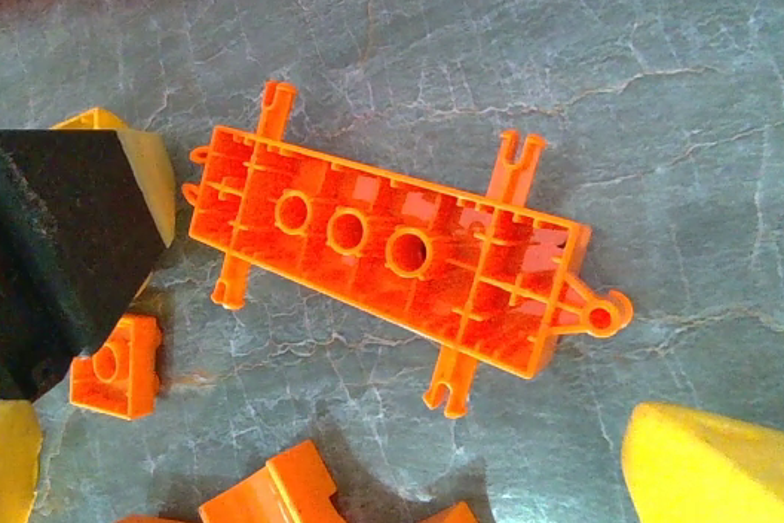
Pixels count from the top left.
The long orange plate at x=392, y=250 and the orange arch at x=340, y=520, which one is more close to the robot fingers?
the long orange plate
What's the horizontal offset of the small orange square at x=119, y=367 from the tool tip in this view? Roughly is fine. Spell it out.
seven centimetres left
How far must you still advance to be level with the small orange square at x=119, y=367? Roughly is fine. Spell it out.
eight centimetres
